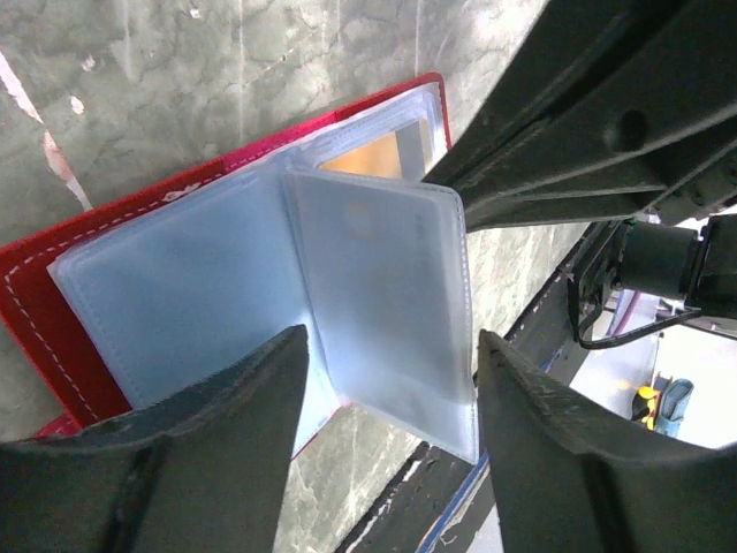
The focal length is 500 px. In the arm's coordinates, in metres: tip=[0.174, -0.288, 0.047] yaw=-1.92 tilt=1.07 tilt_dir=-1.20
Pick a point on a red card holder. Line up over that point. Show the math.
Red card holder: pixel (15, 281)
Where the gripper would land: (391, 337)
Offset right in the picture ≈ -0.080 m
Offset up in the picture ≈ 0.030 m
Picture right, in the arm's axes = (cos(yaw), sin(yaw)) = (cos(-1.92), sin(-1.92)) = (-0.342, -0.940)
Picture up, in the arm's axes = (-sin(yaw), cos(yaw)) = (0.940, -0.342)
Move = offset right × picture right + offset up × picture up = -0.080 × (-0.342, -0.940) + 0.030 × (0.940, -0.342) = (0.056, 0.065) m
Goal = tip + move = (0.174, -0.288) + (0.056, 0.065) = (0.230, -0.223) m
Distance to move = √(0.056² + 0.065²) = 0.086 m
Lined up to begin with (within 0.02 m)? 0.086 ≥ 0.02, so no
